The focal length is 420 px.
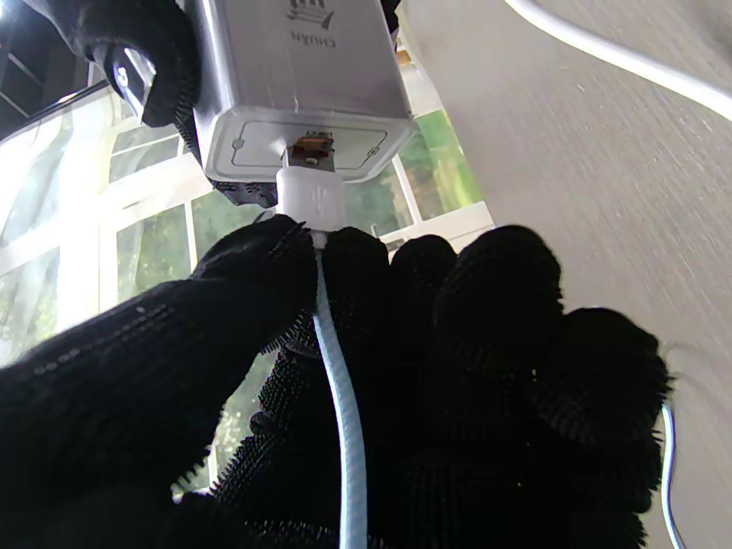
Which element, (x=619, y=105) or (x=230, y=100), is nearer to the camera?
(x=230, y=100)

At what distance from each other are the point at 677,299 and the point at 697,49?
10.8 cm

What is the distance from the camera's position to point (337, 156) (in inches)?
4.68

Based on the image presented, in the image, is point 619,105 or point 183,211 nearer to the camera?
point 619,105

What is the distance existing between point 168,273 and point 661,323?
2.232 ft

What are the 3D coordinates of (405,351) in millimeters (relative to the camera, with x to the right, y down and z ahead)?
(9, 18, 99)

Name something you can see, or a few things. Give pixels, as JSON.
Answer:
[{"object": "pale blue cable", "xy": [340, 411]}]

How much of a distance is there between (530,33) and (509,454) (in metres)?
0.287

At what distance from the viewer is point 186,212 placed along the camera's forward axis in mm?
736

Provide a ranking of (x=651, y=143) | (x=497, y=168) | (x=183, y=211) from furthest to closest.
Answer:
(x=183, y=211) > (x=497, y=168) > (x=651, y=143)

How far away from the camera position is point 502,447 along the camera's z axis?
7.9cm

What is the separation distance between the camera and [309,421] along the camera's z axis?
92 mm

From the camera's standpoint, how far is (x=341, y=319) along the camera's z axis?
3.88 inches

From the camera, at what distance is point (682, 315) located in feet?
0.666

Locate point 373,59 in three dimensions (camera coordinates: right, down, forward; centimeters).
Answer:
(0.2, -5.7, 11.4)

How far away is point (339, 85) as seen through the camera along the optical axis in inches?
4.22

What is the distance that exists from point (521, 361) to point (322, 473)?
48 millimetres

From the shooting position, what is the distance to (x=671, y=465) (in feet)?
0.812
